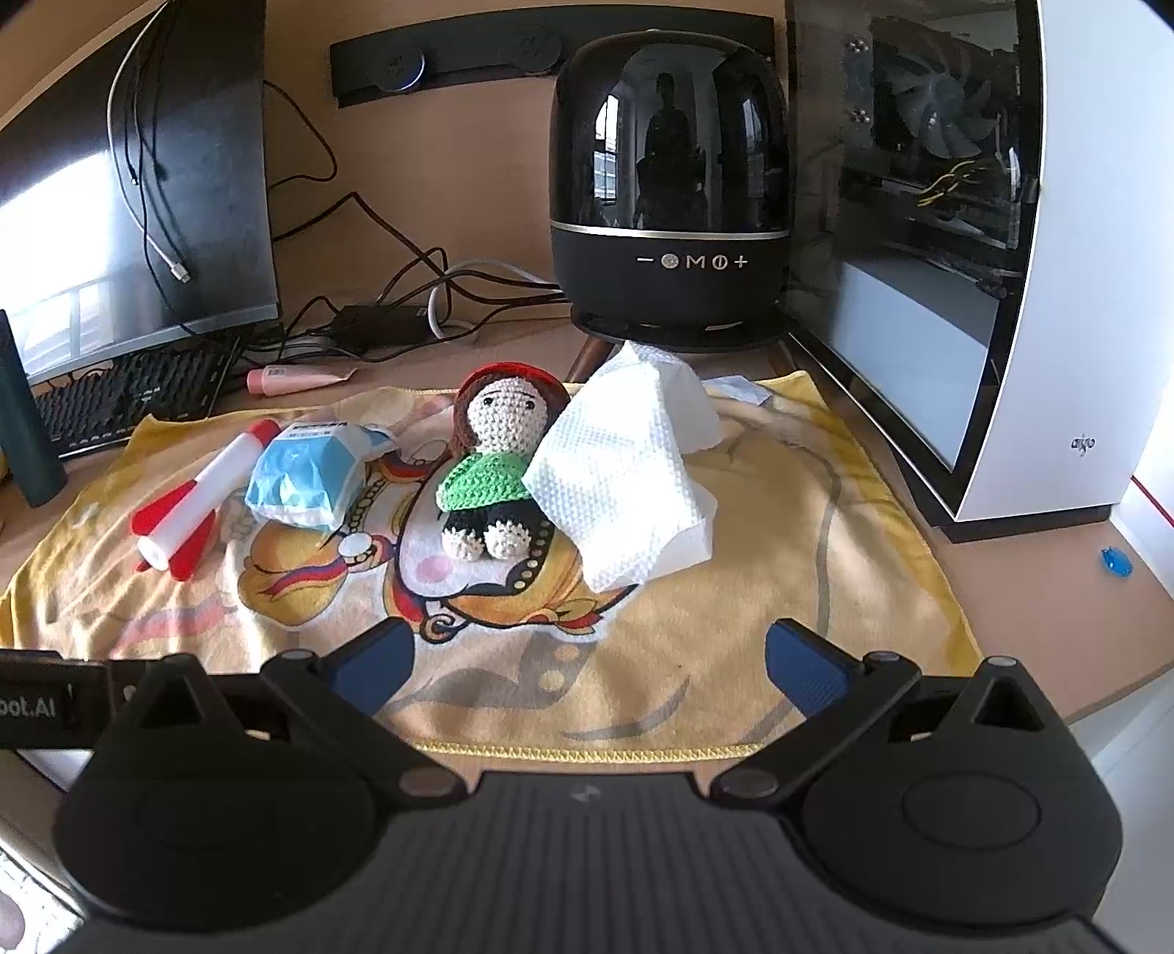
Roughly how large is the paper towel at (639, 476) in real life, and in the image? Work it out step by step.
Actual span ≈ 11.7 cm
Edges: (583, 386), (693, 563)
Span in the image = √((693 - 583)² + (563 - 386)²) = 208 px
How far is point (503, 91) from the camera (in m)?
0.471
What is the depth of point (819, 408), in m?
0.419
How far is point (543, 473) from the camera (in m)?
0.285
